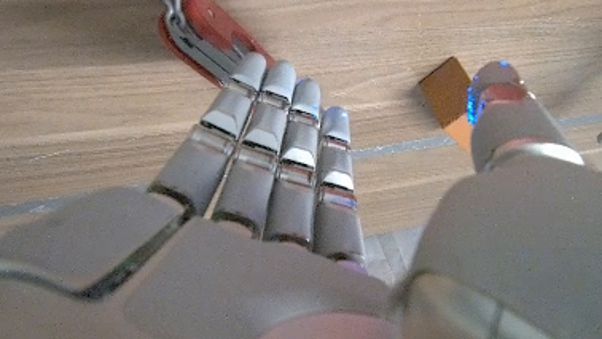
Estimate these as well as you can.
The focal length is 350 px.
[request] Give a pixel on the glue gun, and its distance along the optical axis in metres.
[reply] Glue gun not visible
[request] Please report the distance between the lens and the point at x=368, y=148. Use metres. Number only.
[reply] 0.397
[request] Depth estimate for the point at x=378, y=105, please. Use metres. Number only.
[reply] 0.340
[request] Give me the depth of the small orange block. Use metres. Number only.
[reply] 0.307
